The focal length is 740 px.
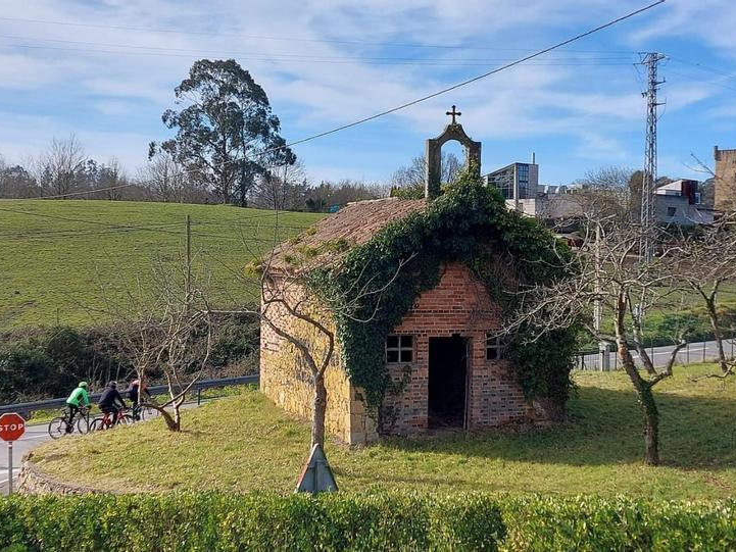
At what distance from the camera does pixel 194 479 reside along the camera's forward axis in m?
12.3

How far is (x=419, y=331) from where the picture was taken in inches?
560

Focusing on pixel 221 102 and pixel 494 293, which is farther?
pixel 221 102

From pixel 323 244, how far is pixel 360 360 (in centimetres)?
284

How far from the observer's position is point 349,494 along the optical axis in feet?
25.6

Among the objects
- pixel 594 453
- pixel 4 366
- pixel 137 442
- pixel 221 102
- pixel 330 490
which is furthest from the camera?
pixel 221 102

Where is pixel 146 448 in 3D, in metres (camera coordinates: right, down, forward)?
(-4.41, 3.43, 14.89)

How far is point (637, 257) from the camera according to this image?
1492 cm

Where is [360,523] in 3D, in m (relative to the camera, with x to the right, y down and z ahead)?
(-0.07, 2.47, 7.41)

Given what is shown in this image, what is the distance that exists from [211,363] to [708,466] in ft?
76.6

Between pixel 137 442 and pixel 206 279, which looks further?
pixel 206 279

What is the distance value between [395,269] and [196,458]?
198 inches

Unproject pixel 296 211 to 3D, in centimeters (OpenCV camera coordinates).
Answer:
(-607, -547, 6342)

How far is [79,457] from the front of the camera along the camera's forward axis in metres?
14.6

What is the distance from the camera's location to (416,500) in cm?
737

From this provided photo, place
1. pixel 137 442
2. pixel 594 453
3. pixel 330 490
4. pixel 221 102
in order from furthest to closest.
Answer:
pixel 221 102 > pixel 137 442 > pixel 594 453 > pixel 330 490

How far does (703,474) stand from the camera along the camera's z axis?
36.7ft

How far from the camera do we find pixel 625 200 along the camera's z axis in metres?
41.0

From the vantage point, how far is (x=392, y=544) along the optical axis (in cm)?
731

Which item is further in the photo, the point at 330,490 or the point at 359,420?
the point at 359,420

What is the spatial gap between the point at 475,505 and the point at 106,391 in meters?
15.2

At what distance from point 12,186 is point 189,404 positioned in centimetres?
4411

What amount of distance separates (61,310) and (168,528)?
2735 centimetres
